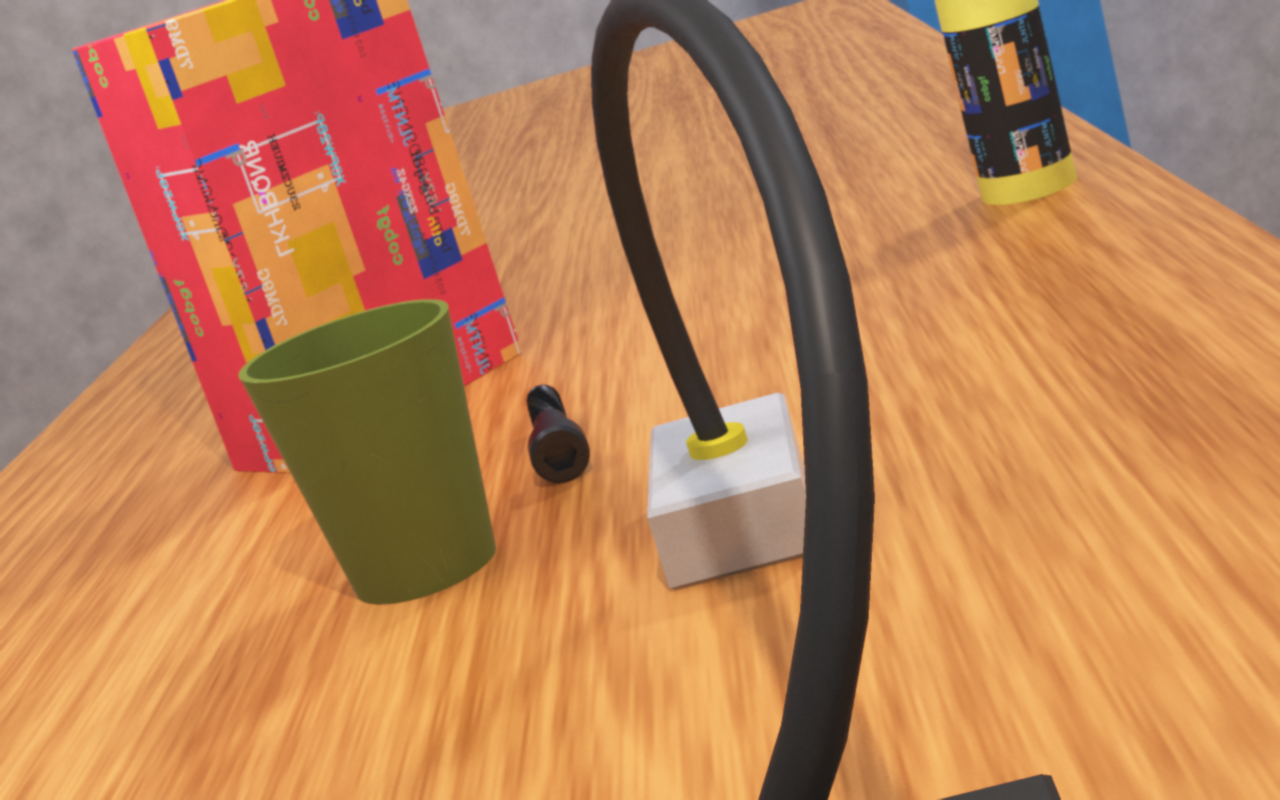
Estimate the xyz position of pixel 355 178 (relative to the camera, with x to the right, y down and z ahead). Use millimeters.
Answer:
(-139, -108, 856)

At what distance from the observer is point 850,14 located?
1908 millimetres

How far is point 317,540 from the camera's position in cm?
74.0

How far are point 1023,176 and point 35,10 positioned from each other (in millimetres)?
2475

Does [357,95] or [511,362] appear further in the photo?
[511,362]

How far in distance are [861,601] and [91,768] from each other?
1.274 feet

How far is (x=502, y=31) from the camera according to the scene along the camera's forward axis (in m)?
3.215

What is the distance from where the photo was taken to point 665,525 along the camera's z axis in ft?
1.880

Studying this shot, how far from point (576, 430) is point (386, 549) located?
0.361 ft

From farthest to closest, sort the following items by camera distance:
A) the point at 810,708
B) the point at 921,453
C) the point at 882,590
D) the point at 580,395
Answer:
the point at 580,395, the point at 921,453, the point at 882,590, the point at 810,708

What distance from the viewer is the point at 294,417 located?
0.615 meters

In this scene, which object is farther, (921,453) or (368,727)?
(921,453)

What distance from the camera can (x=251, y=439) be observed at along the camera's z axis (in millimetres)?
857

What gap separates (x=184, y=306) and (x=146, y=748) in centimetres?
31.2

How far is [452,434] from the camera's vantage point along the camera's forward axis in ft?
2.082

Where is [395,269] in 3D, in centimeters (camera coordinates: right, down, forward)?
(-12.2, -6.5, 87.3)

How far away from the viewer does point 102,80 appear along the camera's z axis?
0.811 m
